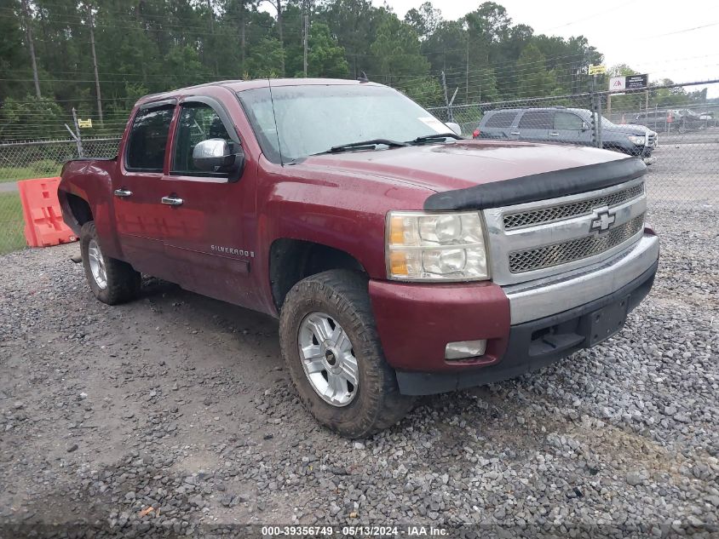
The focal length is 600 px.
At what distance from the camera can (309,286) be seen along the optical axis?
322 cm

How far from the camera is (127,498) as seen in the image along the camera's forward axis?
2894mm

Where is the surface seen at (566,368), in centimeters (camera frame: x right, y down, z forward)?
(134, 64, 389)

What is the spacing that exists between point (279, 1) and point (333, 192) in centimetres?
6264

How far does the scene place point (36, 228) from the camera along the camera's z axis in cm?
951

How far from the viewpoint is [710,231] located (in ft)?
25.8

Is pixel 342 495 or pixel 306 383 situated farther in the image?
pixel 306 383

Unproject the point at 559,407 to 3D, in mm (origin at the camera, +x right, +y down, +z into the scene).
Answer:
(1137, 786, 3436)

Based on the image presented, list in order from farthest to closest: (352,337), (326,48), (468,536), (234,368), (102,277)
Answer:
(326,48), (102,277), (234,368), (352,337), (468,536)

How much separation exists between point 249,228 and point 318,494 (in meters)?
1.59

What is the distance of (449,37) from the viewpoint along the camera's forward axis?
7376 centimetres

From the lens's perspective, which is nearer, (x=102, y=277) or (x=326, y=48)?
(x=102, y=277)

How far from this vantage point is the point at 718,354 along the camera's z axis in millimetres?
3994

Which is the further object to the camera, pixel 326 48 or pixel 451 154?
pixel 326 48

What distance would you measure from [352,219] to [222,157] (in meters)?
1.06

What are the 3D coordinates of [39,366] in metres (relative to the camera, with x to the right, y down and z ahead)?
(-2.43, 0.74, 4.58)

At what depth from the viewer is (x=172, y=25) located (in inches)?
2209

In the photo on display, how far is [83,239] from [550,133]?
11086mm

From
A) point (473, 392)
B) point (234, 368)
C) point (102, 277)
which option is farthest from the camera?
point (102, 277)

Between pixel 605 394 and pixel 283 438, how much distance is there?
1.89 metres

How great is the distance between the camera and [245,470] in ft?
10.1

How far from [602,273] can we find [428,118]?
2.05 m

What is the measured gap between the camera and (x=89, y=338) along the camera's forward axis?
16.8ft
